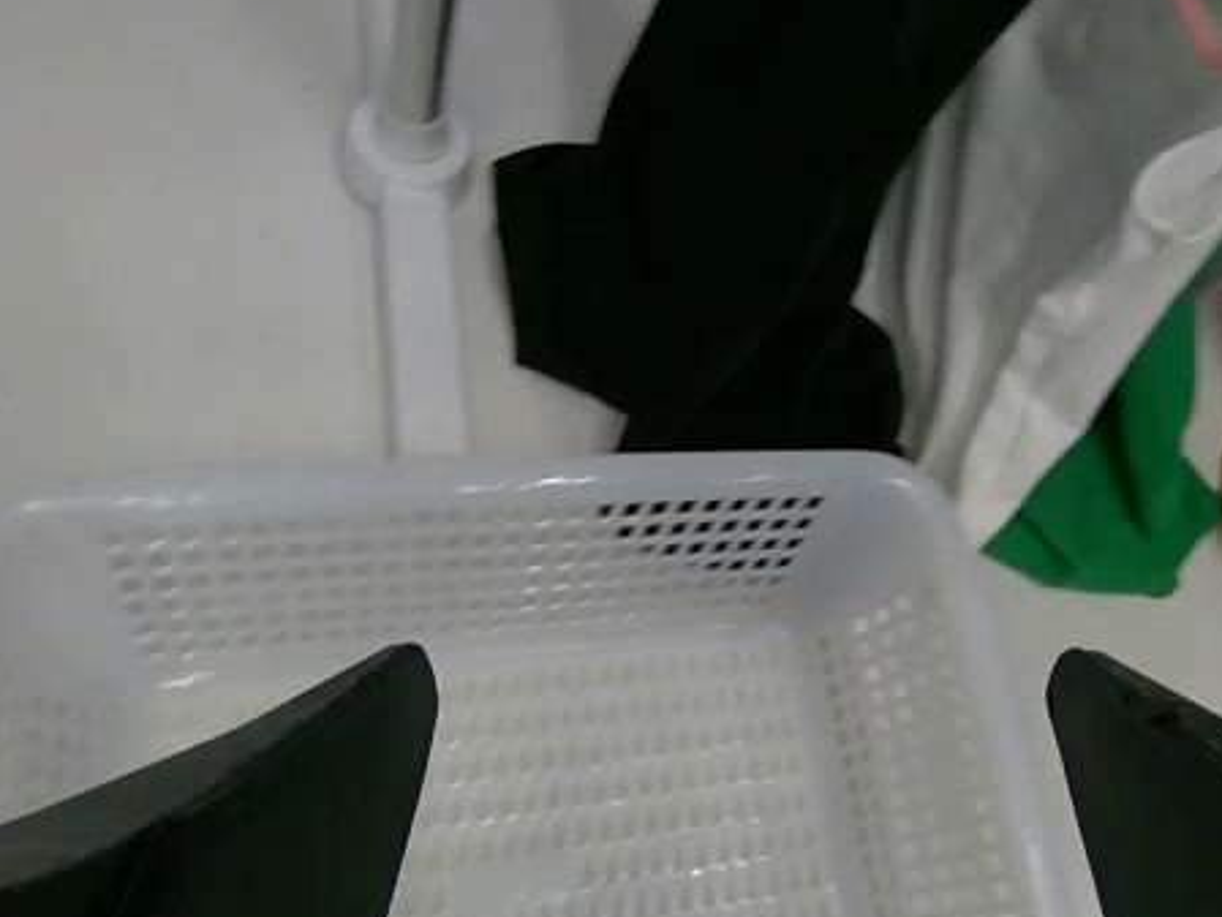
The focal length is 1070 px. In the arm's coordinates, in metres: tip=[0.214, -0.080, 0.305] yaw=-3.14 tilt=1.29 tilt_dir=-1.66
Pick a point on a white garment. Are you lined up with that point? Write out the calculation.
White garment: pixel (1081, 175)
Where the gripper would land if lowered straight down: (515, 870)
Gap right in the image ≈ 0.180 m
Gap up in the image ≈ 0.261 m
Image right, in the arm's axes = (cos(yaw), sin(yaw)) = (cos(-3.14), sin(-3.14)) = (-1.000, -0.002)
Image up, in the arm's axes = (-sin(yaw), cos(yaw)) = (0.002, -1.000)
Move = gap right · image right + gap up · image up = 0.180 · (-1.000, -0.002) + 0.261 · (0.002, -1.000) = (-0.179, -0.261) m
New position = tip + move = (0.214, -0.080) + (-0.179, -0.261) = (0.035, -0.341) m
Distance to move = √((-0.179)² + (-0.261)²) = 0.316 m
Lined up (within 0.02 m)? 0.316 ≥ 0.02, so no
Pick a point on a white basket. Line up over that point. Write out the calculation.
White basket: pixel (725, 915)
Where the gripper would land if lowered straight down: (515, 870)
Gap right in the image ≈ 0.085 m
Gap up in the image ≈ -0.014 m
Image right, in the arm's axes = (cos(yaw), sin(yaw)) = (cos(-3.14), sin(-3.14)) = (-1.000, -0.002)
Image up, in the arm's axes = (-sin(yaw), cos(yaw)) = (0.002, -1.000)
Move = gap right · image right + gap up · image up = 0.085 · (-1.000, -0.002) + (-0.014) · (0.002, -1.000) = (-0.085, 0.014) m
New position = tip + move = (0.214, -0.080) + (-0.085, 0.014) = (0.129, -0.066) m
Distance to move = √((-0.085)² + 0.014²) = 0.086 m
Lined up to begin with (within 0.02 m)? 0.086 ≥ 0.02, so no
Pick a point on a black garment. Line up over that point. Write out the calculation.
Black garment: pixel (684, 251)
Where the gripper would land if lowered straight down: (515, 870)
Gap right in the image ≈ 0.038 m
Gap up in the image ≈ 0.249 m
Image right, in the arm's axes = (cos(yaw), sin(yaw)) = (cos(-3.14), sin(-3.14)) = (-1.000, -0.002)
Image up, in the arm's axes = (-sin(yaw), cos(yaw)) = (0.002, -1.000)
Move = gap right · image right + gap up · image up = 0.038 · (-1.000, -0.002) + 0.249 · (0.002, -1.000) = (-0.038, -0.249) m
New position = tip + move = (0.214, -0.080) + (-0.038, -0.249) = (0.176, -0.329) m
Distance to move = √((-0.038)² + (-0.249)²) = 0.252 m
Lined up to begin with (within 0.02 m)? 0.252 ≥ 0.02, so no
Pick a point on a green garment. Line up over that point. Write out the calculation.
Green garment: pixel (1114, 521)
Where the gripper would land if lowered straight down: (515, 870)
Gap right in the image ≈ 0.289 m
Gap up in the image ≈ 0.187 m
Image right, in the arm's axes = (cos(yaw), sin(yaw)) = (cos(-3.14), sin(-3.14)) = (-1.000, -0.002)
Image up, in the arm's axes = (-sin(yaw), cos(yaw)) = (0.002, -1.000)
Move = gap right · image right + gap up · image up = 0.289 · (-1.000, -0.002) + 0.187 · (0.002, -1.000) = (-0.289, -0.188) m
New position = tip + move = (0.214, -0.080) + (-0.289, -0.188) = (-0.075, -0.268) m
Distance to move = √((-0.289)² + (-0.188)²) = 0.345 m
Lined up to begin with (within 0.02 m)? 0.345 ≥ 0.02, so no
